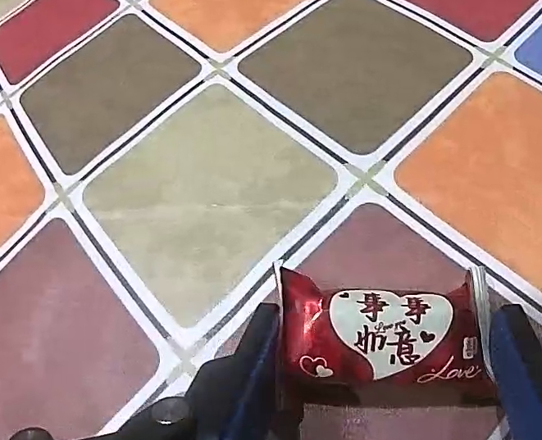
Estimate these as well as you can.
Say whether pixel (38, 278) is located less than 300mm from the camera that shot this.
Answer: yes
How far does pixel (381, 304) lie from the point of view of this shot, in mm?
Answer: 111mm
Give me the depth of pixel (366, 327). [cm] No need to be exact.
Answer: 11cm
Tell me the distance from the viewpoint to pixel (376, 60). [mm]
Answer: 174mm
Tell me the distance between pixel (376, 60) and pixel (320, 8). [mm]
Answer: 41mm
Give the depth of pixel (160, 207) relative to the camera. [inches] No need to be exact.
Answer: 6in
